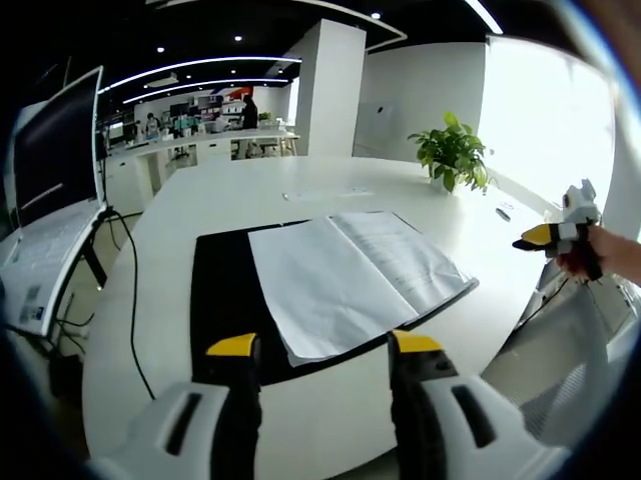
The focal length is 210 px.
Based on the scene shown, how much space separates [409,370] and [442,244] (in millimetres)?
458

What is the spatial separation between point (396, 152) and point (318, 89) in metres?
1.517

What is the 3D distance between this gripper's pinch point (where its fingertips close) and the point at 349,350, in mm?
129

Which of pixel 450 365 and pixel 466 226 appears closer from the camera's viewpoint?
pixel 450 365

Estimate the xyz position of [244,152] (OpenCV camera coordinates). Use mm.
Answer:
(-1646, -1851, 3965)

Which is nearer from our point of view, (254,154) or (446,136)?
(446,136)

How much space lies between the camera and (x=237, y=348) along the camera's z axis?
87 millimetres

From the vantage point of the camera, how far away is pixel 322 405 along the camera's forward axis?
0.543ft

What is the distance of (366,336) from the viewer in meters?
0.237

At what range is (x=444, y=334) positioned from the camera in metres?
0.242

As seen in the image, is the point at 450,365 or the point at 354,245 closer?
the point at 450,365

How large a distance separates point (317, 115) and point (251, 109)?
2.175m

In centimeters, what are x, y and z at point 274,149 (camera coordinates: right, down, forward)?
(-93.7, -177.1, 377.8)

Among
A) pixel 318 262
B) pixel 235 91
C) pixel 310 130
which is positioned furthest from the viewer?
pixel 235 91

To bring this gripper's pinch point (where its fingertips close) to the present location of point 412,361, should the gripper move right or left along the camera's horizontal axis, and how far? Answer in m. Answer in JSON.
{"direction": "right", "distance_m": 0.034}

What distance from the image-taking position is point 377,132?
310.4cm

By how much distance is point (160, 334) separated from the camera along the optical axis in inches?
7.72

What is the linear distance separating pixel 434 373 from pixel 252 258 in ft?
1.090

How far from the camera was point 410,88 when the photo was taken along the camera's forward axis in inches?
94.38

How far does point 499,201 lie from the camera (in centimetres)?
99.5

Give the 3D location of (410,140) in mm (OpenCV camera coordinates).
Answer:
(1285, -1473, 2678)

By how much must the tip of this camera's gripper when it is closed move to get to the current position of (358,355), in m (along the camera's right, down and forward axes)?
(0.038, 0.077, 0.104)

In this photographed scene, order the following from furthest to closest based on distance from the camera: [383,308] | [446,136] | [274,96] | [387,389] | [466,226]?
[274,96], [446,136], [466,226], [383,308], [387,389]

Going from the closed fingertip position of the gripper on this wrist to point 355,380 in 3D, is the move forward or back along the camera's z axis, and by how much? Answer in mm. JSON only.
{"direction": "forward", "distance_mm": 77}

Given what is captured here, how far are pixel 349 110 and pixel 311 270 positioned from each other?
3044 millimetres

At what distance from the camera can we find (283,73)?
5.111 meters

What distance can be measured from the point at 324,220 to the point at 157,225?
42.1 centimetres
